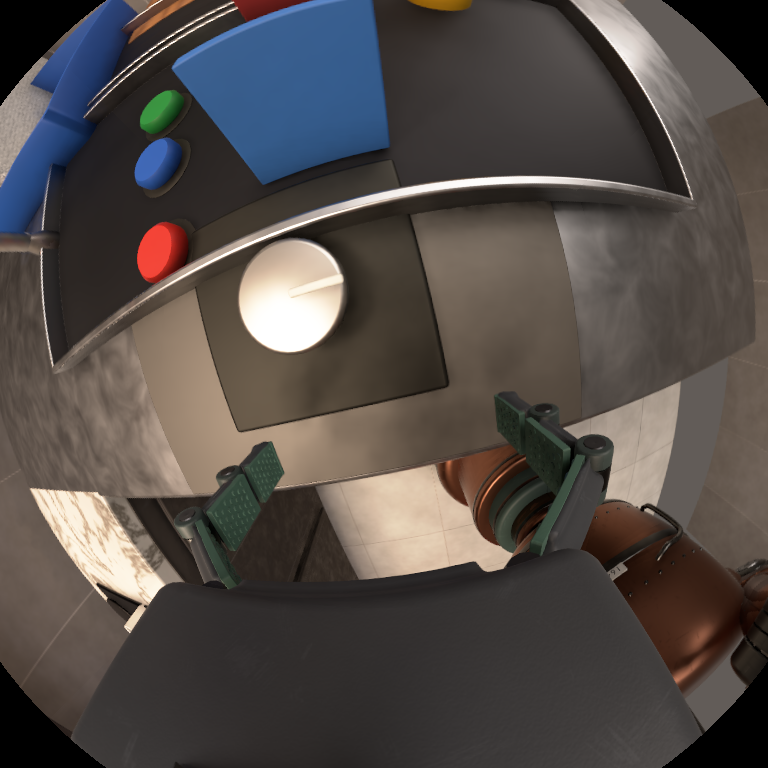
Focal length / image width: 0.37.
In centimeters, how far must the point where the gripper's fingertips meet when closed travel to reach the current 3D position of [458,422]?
7.8

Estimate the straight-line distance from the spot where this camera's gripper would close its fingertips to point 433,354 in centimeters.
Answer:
7.1

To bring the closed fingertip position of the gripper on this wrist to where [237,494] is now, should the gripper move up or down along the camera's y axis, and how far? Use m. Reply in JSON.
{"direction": "down", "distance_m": 0.022}

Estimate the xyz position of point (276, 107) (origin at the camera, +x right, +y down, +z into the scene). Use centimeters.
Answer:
(-6.2, -15.9, 10.0)

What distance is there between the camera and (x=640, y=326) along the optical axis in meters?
0.196

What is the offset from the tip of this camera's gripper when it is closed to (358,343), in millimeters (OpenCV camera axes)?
(-17, -61, 31)

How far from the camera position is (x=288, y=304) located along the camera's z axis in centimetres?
16.5

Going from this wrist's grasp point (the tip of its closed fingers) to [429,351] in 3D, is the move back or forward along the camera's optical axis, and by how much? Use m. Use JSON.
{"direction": "forward", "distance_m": 0.031}

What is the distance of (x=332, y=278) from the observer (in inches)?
6.15

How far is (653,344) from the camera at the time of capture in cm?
20.0

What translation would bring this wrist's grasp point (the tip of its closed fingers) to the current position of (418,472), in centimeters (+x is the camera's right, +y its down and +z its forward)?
(15.4, 36.1, 105.7)

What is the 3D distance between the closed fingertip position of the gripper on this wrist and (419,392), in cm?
5.4

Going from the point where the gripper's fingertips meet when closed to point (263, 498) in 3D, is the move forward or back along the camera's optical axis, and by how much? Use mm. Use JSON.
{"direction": "back", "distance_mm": 25}

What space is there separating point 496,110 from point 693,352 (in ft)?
1.131

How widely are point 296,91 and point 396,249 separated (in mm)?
126

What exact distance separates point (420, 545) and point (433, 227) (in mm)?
1520

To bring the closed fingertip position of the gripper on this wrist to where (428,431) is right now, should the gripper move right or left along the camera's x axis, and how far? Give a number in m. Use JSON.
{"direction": "right", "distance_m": 0.035}

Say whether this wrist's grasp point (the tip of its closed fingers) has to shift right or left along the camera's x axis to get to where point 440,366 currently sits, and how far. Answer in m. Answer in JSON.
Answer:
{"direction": "right", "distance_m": 0.041}

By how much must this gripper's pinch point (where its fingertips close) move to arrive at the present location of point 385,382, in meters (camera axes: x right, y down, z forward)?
(0.002, -0.033, 0.038)

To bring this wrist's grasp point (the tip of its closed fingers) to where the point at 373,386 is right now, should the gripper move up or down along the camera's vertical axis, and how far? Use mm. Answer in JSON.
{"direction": "up", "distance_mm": 31}
